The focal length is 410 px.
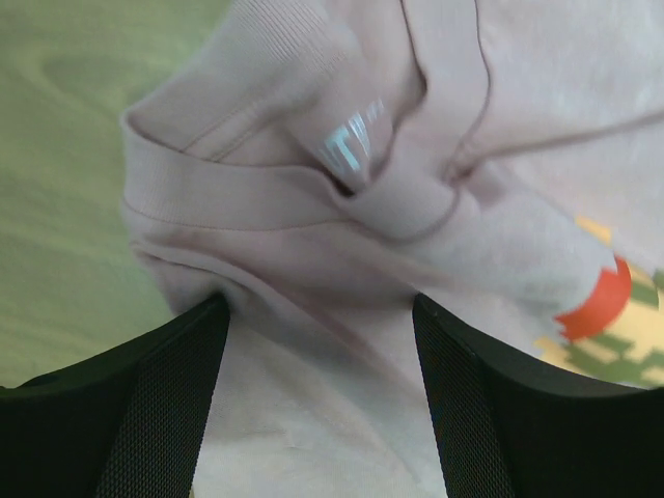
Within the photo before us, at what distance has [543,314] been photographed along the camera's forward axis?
154mm

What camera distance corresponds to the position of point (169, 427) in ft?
0.33

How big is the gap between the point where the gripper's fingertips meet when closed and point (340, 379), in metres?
0.03

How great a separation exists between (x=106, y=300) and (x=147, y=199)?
4.4 centimetres

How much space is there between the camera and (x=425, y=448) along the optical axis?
0.577ft

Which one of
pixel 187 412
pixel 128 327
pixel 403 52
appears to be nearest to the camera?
pixel 187 412

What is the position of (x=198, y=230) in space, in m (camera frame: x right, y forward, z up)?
(-0.046, 0.139, 0.008)

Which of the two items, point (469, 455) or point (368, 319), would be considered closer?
point (469, 455)

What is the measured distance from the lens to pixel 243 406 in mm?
163

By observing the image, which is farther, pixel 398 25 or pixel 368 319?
pixel 368 319

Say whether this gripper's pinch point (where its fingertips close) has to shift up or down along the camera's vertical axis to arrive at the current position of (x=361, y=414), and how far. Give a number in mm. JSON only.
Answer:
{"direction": "down", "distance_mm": 48}

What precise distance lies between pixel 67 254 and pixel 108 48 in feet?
0.23

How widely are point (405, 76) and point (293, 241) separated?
6.7 centimetres

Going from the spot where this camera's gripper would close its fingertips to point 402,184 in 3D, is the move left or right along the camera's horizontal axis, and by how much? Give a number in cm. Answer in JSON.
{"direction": "right", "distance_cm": 2.9}

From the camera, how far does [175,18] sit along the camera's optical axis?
125 millimetres

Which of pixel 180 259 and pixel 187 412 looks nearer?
pixel 187 412

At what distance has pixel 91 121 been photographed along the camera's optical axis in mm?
131

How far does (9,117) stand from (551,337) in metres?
0.21

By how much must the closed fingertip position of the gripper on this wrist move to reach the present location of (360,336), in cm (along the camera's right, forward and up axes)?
(1.6, 0.7, -1.3)

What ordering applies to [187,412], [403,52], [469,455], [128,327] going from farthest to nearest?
[128,327] > [403,52] > [187,412] > [469,455]

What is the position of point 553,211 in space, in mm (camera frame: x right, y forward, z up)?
(78, 144, 15)

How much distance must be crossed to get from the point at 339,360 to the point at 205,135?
9.4cm

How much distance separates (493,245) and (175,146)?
11.1cm

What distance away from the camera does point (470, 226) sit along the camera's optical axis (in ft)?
0.45

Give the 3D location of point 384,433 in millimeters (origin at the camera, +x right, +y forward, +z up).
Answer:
(21, 172, -76)

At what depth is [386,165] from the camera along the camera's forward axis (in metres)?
0.14

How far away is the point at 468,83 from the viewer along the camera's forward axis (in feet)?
0.43
